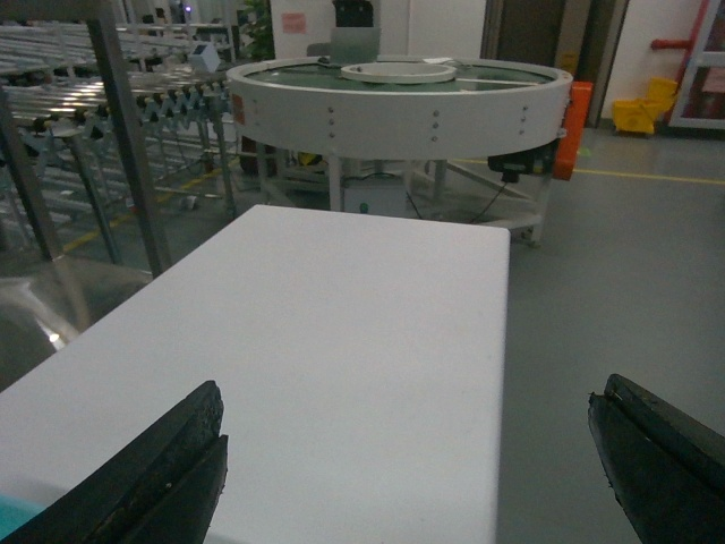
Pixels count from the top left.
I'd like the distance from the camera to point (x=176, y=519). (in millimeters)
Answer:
80 millimeters
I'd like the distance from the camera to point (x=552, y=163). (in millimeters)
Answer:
2081 millimeters
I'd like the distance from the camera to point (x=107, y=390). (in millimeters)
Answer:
465 millimeters
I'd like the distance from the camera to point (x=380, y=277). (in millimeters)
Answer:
662 millimeters
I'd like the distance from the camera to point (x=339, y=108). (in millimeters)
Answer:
1639 millimeters
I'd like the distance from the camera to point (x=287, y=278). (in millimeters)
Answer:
666 millimeters
